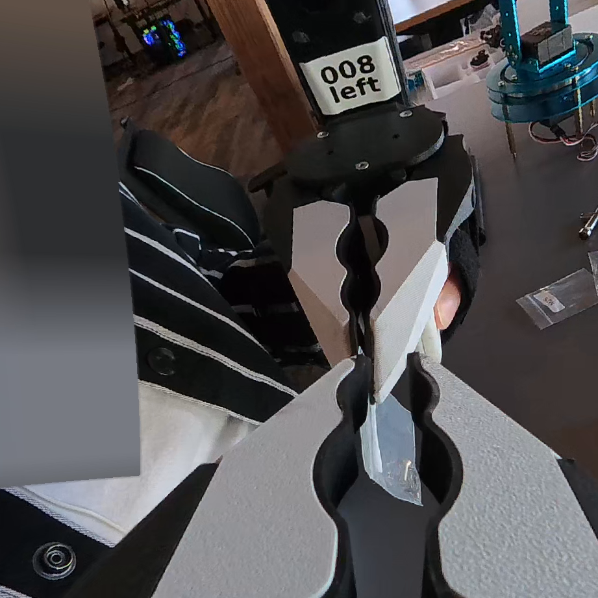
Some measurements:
<question>For this image, determine the depth of the bag located at column 391, row 456. No need to be exact. Tell me briefly.</question>
<answer>0.16 metres.</answer>
<question>How much farther into the scene does the point at column 245, row 2 lie than the point at column 244, row 480? No need to be exact. Tell me briefly.</question>
<answer>Close to 3.49 metres.</answer>
<question>The small cross wrench located at column 593, row 220: more than 0.2 metres from the lens or not?</question>
<answer>Yes.</answer>
<question>Is the point at column 339, row 591 less than 0.09 metres from the camera?</question>
<answer>Yes.</answer>
